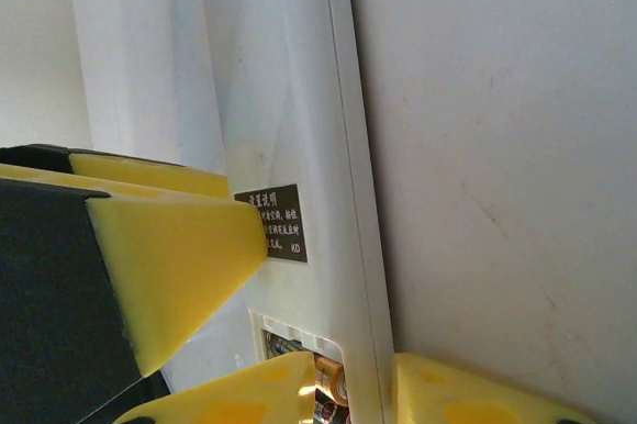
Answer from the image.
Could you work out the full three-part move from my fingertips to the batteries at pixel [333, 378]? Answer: The move is 5 mm to the left, 1 mm down and 0 mm back.
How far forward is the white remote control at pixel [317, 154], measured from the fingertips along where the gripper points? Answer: 15 mm along the approach axis.
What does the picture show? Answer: Yellow gripper fingers are positioned around a whitish remote control whose battery compartment is open.
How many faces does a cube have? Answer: A cube has six faces.
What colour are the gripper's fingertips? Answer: Yellow
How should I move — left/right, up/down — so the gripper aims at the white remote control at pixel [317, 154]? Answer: I'd say 8 mm to the left and 44 mm up.
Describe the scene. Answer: A pale remote control with its battery compartment open lies against a plain light surface, with batteries visible inside. Yellow gripper fingers reach in from the bottom, and a black and yellow piece on the left touches a dark label with Chinese writing.
